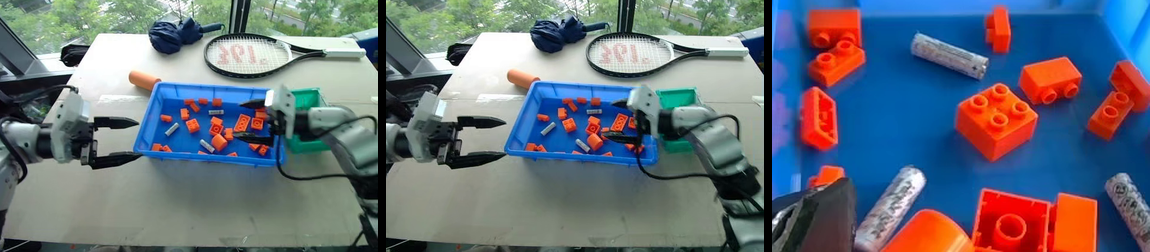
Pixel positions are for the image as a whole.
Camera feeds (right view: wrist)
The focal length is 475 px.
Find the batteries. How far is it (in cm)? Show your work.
Pixel: (949, 55)
Edges: (912, 43), (986, 70)
Size in the image = sqrt((986 - 912)**2 + (70 - 43)**2) = 79 px
Actual size ~ 4.7 cm
Distance from the camera = focal length * actual size / size in the image = 475 * 4.7 / 79 = 28.3 cm
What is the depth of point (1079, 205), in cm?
21.5
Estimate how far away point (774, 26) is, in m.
0.214
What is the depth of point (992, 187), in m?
0.234
